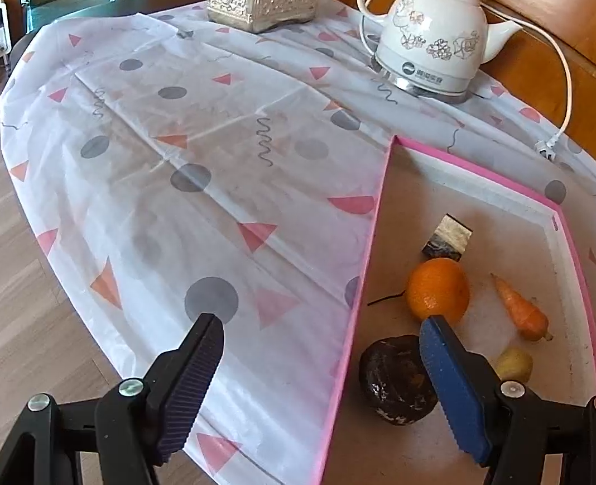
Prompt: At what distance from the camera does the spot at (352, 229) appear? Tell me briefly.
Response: Looks like 233mm.

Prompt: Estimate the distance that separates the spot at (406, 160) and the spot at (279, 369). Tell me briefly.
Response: About 200mm, straight-line.

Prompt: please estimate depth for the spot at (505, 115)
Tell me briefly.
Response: Roughly 429mm.

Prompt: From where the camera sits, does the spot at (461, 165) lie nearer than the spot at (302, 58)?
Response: Yes.

